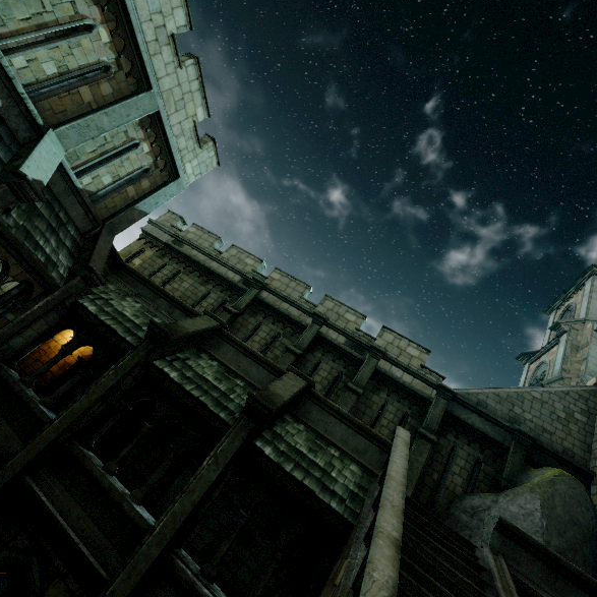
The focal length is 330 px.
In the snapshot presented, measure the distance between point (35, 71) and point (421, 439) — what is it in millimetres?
15487

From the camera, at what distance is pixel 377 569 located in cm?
394

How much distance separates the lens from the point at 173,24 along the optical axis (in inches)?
384

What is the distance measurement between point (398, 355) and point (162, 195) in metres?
11.5

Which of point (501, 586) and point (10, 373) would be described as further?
point (10, 373)

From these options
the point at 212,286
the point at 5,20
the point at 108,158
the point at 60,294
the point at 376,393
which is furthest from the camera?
the point at 212,286

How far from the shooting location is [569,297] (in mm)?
24789

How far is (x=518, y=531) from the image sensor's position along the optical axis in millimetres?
7691

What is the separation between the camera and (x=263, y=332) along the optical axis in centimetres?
1463

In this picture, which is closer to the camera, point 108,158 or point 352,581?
point 352,581

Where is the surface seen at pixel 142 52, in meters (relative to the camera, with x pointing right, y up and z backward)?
(-4.62, 7.31, -9.38)

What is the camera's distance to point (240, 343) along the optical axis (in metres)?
10.5

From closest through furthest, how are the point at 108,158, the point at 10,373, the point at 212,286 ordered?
the point at 10,373 < the point at 108,158 < the point at 212,286

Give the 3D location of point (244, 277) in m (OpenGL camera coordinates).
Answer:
(-2.69, 1.08, -16.14)

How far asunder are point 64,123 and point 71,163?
1.14 m

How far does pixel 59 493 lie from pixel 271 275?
1134 centimetres

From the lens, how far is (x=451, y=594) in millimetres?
5750

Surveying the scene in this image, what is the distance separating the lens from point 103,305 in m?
10.1

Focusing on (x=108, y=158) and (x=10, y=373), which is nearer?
(x=10, y=373)

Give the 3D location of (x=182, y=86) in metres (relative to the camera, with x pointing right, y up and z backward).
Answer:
(-4.01, 7.32, -10.98)

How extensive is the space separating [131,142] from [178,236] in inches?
292

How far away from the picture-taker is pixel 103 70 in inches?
361

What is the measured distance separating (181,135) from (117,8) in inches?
152
